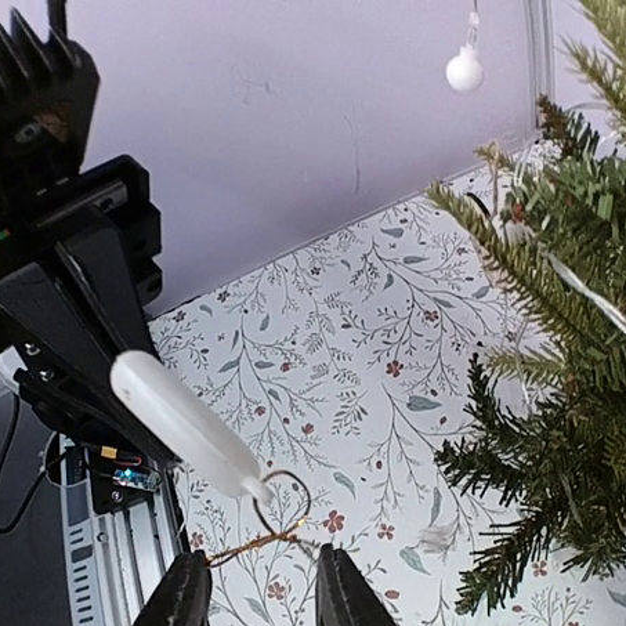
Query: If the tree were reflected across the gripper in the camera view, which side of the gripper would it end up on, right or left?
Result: Left
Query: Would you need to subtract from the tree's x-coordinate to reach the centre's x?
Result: Yes
